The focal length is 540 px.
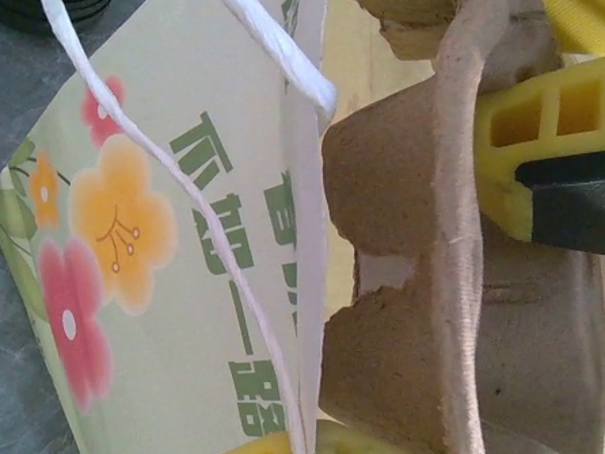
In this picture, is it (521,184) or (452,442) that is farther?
(521,184)

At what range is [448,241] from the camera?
74mm

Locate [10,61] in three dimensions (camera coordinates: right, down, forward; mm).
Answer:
(-171, -97, 316)

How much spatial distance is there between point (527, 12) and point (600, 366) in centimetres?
8.6

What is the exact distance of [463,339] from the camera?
0.074m

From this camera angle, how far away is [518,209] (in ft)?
0.368

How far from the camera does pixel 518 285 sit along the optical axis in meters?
0.137

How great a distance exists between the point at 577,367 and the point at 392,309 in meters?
0.064

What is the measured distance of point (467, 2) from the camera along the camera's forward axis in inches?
3.71

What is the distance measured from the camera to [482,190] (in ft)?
0.384

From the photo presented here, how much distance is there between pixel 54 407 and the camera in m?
0.273

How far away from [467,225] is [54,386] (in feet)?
0.855

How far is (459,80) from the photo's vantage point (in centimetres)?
7.9

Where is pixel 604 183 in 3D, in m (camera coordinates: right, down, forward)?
(0.054, -0.008, 0.095)

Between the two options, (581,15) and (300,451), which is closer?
(300,451)

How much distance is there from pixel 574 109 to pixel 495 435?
78 millimetres

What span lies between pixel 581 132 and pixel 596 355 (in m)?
0.060

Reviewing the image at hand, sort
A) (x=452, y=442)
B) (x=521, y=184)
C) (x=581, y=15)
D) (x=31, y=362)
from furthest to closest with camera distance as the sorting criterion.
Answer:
(x=31, y=362) > (x=581, y=15) > (x=521, y=184) > (x=452, y=442)

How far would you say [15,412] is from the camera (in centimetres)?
26.4

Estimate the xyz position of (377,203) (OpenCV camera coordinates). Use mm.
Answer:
(14, -4, 101)

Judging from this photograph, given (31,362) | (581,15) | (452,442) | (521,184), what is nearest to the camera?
(452,442)

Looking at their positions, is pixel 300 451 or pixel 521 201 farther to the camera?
pixel 521 201

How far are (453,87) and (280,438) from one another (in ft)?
0.195
